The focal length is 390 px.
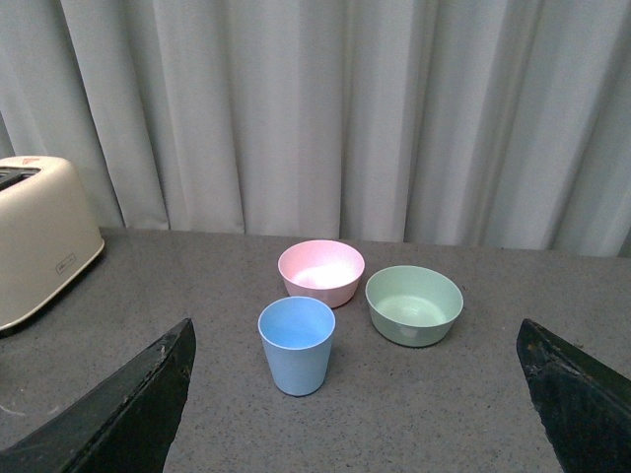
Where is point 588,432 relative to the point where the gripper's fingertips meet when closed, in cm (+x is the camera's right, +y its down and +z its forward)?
(4.6, 1.5, -2.3)

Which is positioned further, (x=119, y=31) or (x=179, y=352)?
(x=119, y=31)

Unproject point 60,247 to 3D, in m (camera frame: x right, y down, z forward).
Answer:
(-0.356, 0.009, 0.543)

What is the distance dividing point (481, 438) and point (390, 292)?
0.212m

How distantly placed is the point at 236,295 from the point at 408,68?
399 mm

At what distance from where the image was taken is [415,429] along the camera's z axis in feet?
1.247

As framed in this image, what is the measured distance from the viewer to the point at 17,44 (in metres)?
0.534

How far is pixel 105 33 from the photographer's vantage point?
522mm

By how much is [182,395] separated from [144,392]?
18 millimetres

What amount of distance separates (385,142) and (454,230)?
0.202 m

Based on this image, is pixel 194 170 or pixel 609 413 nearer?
pixel 609 413

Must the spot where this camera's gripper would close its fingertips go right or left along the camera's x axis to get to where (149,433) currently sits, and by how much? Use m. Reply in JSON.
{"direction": "left", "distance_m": 0.041}

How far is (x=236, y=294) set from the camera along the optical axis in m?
0.559

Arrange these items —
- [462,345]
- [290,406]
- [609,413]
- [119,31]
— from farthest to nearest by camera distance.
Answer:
1. [119,31]
2. [462,345]
3. [290,406]
4. [609,413]

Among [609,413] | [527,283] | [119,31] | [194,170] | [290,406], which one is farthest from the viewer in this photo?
[194,170]

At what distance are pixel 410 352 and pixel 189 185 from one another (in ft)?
1.424

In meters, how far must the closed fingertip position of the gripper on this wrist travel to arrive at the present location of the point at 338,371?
0.363

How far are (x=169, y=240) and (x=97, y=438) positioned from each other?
0.661 metres

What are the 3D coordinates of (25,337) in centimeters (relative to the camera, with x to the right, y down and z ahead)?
(-36.5, 12.1, 48.8)

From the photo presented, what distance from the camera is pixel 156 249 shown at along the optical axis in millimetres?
660

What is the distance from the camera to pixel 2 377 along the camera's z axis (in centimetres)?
43.5

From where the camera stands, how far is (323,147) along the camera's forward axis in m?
0.611

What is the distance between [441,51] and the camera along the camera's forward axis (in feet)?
1.849

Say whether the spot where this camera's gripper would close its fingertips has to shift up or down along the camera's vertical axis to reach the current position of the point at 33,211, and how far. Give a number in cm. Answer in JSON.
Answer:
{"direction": "up", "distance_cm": 6.1}

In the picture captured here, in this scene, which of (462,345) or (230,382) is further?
(462,345)

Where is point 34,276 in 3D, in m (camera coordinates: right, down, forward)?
(-0.367, 0.046, 0.506)

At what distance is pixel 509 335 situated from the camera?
0.489 metres
